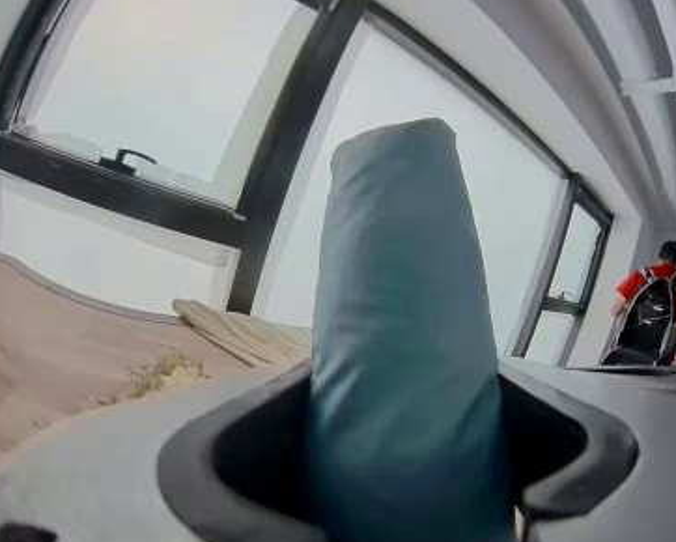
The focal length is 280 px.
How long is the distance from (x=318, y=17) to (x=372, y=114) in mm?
384

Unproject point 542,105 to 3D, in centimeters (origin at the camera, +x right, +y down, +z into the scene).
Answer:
(86.5, -70.1, 87.2)

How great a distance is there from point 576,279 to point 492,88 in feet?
5.92

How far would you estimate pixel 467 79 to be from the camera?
36.12 inches

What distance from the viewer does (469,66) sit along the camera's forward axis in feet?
2.85

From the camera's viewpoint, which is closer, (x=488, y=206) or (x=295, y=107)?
(x=295, y=107)

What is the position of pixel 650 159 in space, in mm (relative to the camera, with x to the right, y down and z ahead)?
(1991, -645, 1033)

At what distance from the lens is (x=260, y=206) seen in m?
0.81

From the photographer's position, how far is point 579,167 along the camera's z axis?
1.23m

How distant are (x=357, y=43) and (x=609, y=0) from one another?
89.8 cm

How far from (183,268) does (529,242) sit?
1.74 meters

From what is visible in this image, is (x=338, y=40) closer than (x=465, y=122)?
Yes

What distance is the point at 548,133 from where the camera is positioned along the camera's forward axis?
1.07m

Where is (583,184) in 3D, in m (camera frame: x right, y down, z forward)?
(1.658, -0.547, 1.402)

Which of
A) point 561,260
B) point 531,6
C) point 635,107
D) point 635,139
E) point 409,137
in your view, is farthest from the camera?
point 561,260

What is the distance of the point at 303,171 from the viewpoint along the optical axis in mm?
897

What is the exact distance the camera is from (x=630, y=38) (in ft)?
1.44

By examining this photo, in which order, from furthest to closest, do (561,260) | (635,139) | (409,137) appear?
1. (561,260)
2. (635,139)
3. (409,137)

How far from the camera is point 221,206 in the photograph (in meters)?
0.81

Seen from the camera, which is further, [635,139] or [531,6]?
[635,139]

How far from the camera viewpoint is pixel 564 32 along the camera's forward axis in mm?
624

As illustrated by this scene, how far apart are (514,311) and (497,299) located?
23.8cm

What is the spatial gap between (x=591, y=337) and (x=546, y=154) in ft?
5.65
